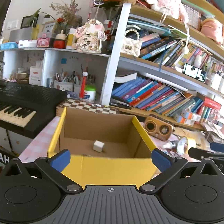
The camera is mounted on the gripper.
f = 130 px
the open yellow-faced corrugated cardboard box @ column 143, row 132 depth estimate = 365 mm
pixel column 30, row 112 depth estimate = 494 mm
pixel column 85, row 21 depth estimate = 704 mm
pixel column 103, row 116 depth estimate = 423 mm
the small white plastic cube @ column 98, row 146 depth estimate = 396 mm
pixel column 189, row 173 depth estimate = 75 mm
